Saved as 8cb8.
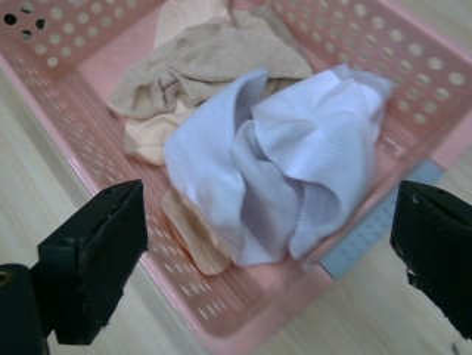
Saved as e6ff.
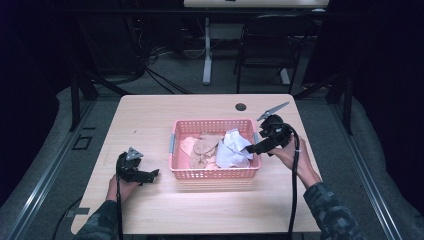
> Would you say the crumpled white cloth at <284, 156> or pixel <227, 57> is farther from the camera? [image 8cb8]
Pixel <227, 57>.
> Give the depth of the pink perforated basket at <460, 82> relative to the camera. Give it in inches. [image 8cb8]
7.3 in.
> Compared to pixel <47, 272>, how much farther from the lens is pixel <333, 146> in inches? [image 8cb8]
5.8 in.
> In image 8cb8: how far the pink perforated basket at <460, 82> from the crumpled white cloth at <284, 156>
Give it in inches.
4.5 in.
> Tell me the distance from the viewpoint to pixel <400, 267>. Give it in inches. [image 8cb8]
8.8 in.
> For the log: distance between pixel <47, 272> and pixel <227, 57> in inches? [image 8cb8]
9.1 in.
